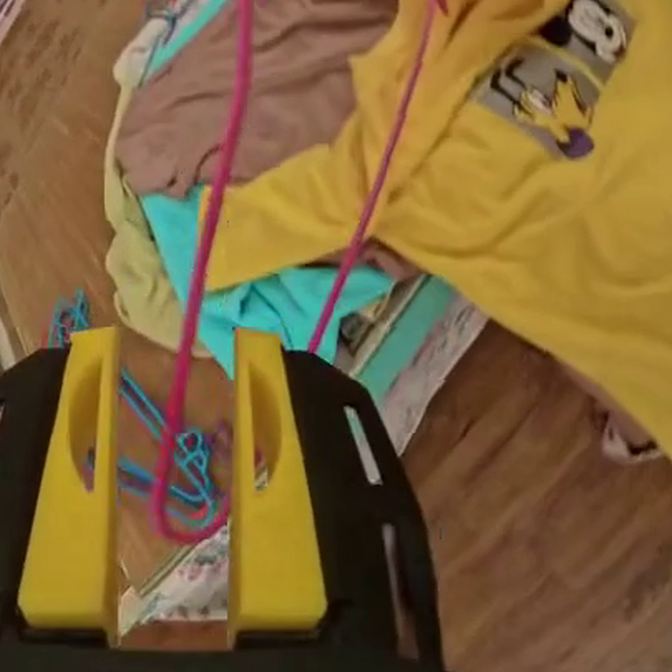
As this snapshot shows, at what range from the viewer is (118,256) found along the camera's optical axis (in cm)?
58.6

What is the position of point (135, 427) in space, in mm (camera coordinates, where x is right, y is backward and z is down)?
(-264, -577, 125)

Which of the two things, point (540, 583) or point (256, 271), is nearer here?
point (256, 271)

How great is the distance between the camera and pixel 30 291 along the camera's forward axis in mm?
795

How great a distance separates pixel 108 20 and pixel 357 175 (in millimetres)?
890

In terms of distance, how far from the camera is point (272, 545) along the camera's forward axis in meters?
0.071

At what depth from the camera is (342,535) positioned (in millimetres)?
76

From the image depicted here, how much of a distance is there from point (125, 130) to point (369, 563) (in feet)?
2.406

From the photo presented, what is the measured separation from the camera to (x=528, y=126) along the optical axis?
361 mm

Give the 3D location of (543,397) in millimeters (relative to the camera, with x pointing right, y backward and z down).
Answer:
(415, -904, 116)

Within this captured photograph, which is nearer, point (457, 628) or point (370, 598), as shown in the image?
point (370, 598)

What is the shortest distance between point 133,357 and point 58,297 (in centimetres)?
27.6

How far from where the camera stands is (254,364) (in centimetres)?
10.6

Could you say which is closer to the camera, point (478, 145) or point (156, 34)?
point (478, 145)

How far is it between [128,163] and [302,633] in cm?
68.7

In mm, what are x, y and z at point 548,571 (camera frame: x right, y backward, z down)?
(439, -825, 438)

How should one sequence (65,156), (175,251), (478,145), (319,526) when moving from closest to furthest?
(319,526) < (478,145) < (175,251) < (65,156)

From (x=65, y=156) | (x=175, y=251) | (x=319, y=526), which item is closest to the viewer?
(x=319, y=526)

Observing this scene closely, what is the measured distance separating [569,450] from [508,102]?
708 millimetres

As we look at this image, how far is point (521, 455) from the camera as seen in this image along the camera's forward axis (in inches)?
35.65

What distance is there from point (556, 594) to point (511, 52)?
889 millimetres

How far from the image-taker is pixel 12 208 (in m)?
0.923

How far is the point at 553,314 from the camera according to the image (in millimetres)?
352
